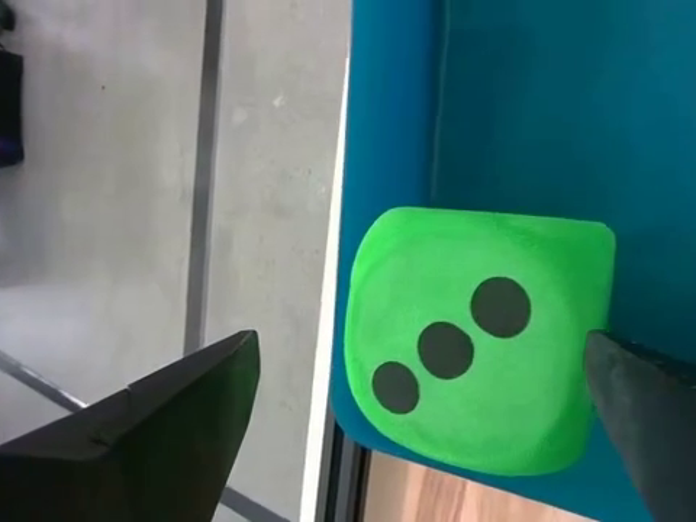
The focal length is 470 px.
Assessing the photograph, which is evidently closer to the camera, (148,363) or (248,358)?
(248,358)

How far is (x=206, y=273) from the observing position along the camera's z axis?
1.57m

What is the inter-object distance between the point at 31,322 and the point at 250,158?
1489 mm

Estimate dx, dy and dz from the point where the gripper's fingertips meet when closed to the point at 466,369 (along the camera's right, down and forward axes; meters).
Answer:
(0.016, 0.011, 0.025)

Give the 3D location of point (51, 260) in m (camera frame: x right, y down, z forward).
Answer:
(-1.265, -0.003, 2.087)

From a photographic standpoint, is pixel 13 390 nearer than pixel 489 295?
No

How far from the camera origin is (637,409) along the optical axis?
0.08m

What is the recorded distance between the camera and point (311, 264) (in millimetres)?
1332

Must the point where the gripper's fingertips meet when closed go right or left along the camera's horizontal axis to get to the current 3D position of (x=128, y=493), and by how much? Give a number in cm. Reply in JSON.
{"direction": "left", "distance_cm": 4.7}

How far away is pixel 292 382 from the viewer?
1.40m

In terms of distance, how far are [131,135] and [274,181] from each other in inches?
27.99

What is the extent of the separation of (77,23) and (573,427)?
90.85 inches

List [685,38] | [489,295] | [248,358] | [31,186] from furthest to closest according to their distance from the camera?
[31,186] → [685,38] → [489,295] → [248,358]

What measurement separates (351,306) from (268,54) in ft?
4.54

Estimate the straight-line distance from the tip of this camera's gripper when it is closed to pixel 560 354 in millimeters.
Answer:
40

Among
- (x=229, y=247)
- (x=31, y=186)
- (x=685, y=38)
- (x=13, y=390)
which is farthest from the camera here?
(x=13, y=390)

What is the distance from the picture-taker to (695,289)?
16.5 centimetres

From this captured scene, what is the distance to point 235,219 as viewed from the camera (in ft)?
4.88

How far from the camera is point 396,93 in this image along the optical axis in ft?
0.61

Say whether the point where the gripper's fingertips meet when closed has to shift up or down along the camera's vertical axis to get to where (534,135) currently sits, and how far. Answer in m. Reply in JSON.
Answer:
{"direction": "up", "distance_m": 0.072}

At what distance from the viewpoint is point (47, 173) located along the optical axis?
6.799ft

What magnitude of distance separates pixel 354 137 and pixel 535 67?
8.5 centimetres

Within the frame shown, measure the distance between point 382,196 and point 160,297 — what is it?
5.503 ft

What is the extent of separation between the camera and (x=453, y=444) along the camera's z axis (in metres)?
0.14

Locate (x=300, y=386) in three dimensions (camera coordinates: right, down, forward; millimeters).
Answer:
(-136, 366, 1379)

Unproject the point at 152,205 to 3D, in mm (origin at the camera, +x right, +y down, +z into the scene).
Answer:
(-685, -197, 1704)
